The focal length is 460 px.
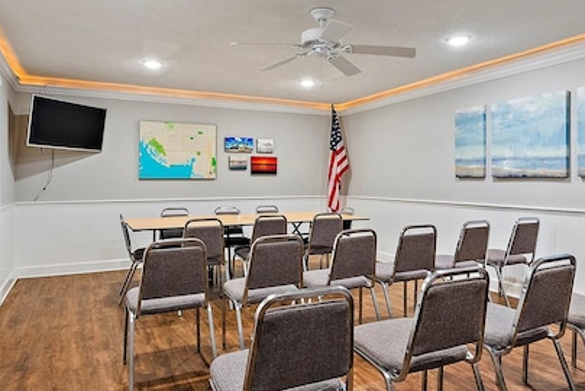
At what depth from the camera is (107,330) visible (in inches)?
150

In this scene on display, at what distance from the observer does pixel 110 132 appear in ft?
20.6

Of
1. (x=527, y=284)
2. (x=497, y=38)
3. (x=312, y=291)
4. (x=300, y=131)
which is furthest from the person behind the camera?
(x=300, y=131)

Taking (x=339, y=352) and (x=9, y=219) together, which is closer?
(x=339, y=352)

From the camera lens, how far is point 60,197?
6.01 meters

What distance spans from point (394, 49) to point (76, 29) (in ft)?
8.71

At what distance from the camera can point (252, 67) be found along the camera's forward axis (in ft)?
16.9

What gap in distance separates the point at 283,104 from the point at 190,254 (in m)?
5.01

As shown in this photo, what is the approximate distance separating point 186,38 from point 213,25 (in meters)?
0.45

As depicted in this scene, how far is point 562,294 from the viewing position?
7.16ft

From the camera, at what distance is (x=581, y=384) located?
2764 millimetres

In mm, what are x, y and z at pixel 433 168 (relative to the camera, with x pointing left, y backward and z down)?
(-1841, -5882, -349)

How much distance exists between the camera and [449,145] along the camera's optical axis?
5630 millimetres

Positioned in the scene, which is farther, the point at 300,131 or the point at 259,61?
the point at 300,131

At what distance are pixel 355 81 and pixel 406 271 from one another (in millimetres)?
3114

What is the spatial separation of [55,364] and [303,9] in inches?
119

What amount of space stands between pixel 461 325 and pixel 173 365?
2031 mm

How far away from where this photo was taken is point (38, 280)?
18.5 feet

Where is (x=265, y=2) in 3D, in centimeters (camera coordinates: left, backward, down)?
(19, -323, -137)

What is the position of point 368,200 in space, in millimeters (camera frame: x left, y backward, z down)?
(-1211, -7193, 79)

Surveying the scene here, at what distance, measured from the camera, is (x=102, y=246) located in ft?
20.3

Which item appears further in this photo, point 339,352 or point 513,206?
point 513,206

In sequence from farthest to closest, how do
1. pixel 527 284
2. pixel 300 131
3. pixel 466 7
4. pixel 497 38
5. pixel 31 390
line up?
1. pixel 300 131
2. pixel 497 38
3. pixel 466 7
4. pixel 31 390
5. pixel 527 284
